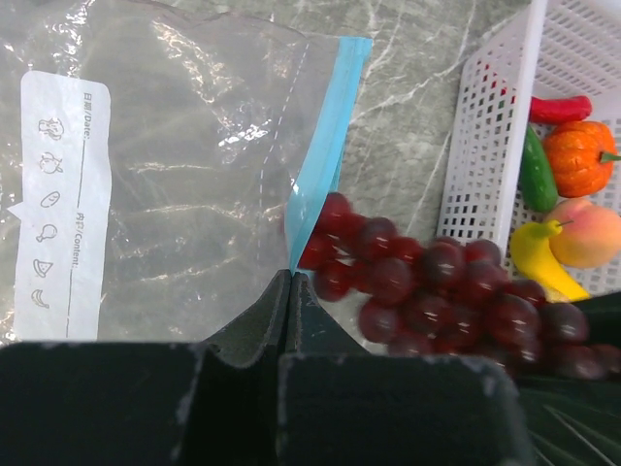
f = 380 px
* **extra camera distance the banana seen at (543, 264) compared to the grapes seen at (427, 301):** 8.9 in
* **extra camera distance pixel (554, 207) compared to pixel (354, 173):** 2.7 in
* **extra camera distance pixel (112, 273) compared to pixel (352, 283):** 3.4 in
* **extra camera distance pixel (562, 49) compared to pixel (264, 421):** 11.3 in
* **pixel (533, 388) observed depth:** 6.3 in
